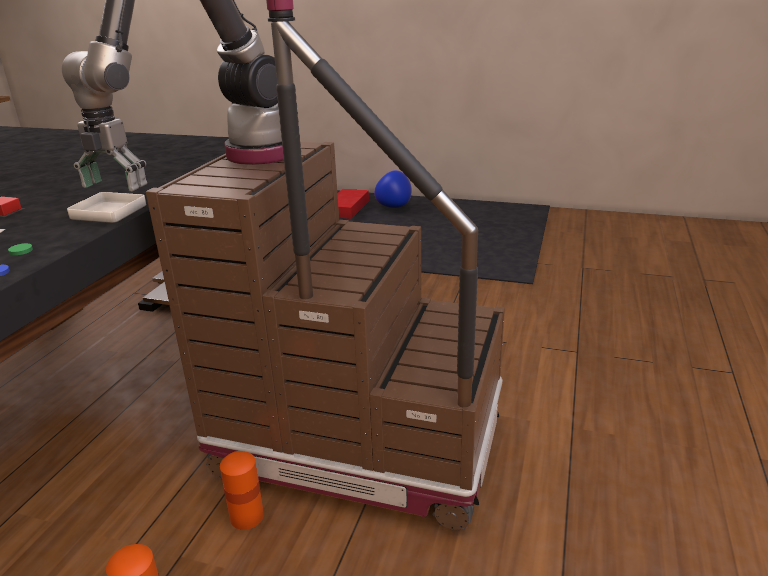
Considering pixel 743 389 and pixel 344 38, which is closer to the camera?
pixel 743 389

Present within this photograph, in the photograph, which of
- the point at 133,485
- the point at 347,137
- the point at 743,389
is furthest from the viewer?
the point at 347,137

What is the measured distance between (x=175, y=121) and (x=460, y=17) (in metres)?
2.031

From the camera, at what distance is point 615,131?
11.214ft

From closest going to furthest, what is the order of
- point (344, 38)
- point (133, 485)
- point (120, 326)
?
1. point (133, 485)
2. point (120, 326)
3. point (344, 38)

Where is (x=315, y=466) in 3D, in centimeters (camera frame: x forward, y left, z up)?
(161.8, 17.8, -46.3)

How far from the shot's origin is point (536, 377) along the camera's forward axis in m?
2.182

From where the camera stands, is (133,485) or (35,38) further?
(35,38)

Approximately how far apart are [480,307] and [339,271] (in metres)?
0.496

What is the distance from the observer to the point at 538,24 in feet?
10.819

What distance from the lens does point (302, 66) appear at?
3783mm

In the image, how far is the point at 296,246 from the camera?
1.349 metres

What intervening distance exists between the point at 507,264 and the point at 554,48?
49.27 inches

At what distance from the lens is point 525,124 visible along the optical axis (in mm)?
3544

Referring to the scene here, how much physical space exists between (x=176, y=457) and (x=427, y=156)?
2493 mm

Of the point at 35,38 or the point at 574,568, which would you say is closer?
the point at 574,568

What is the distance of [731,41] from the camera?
121.09 inches

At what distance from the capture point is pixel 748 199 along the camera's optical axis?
3.370 metres

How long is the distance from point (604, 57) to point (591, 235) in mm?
933

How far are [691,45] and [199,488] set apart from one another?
305.4 centimetres

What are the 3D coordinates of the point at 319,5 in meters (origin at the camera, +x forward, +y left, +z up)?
(3.592, 0.371, 1.626)

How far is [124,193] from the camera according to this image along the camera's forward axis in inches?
61.11

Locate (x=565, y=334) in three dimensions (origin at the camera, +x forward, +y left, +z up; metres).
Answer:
(2.429, -0.706, -0.181)
